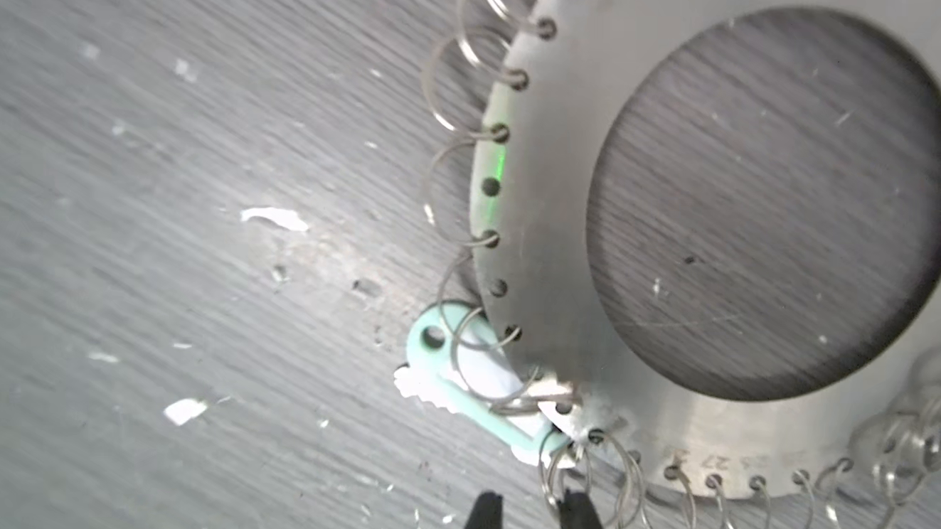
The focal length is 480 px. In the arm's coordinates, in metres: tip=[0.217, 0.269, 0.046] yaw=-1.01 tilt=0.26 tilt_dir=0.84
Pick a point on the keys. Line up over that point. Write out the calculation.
Keys: pixel (472, 360)
Going straight down, the gripper lands at: (540, 419)
Gap right in the image ≈ -0.018 m
Gap up in the image ≈ 0.015 m
Image right, in the arm's axes = (cos(yaw), sin(yaw)) = (cos(-1.01), sin(-1.01)) = (0.532, -0.847)
Image up, in the arm's axes = (-sin(yaw), cos(yaw)) = (0.847, 0.532)
Move = gap right × image right + gap up × image up = -0.018 × (0.532, -0.847) + 0.015 × (0.847, 0.532) = (0.003, 0.023) m
Target = tip + move = (0.217, 0.269) + (0.003, 0.023) = (0.220, 0.292) m
Distance to move = √(0.003² + 0.023²) = 0.023 m
Lined up already (within 0.02 m)? 0.023 ≥ 0.02, so no
